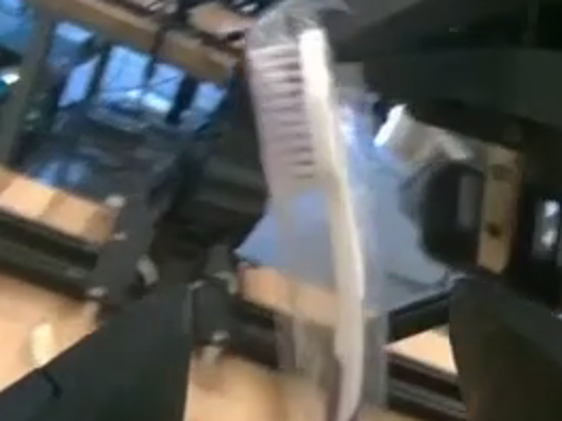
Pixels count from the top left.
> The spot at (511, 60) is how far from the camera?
0.168 meters
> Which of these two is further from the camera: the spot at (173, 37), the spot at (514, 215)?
the spot at (173, 37)
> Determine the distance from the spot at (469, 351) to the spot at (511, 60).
0.094 meters
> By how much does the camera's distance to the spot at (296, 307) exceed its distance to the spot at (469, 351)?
0.039 meters
